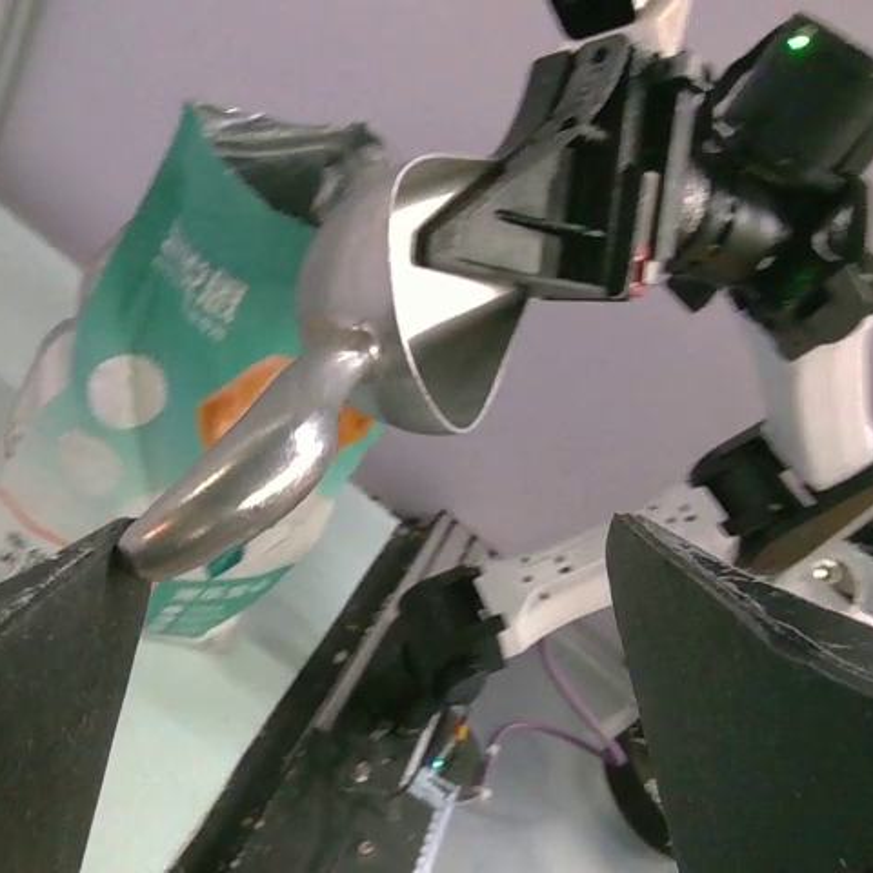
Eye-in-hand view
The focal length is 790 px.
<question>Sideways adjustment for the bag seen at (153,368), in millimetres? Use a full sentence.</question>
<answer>The lateral offset of the bag seen at (153,368) from the gripper fingertips is 121 mm left.</answer>
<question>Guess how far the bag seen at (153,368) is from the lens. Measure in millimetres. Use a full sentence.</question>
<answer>The distance between the lens and the bag seen at (153,368) is 411 mm.</answer>
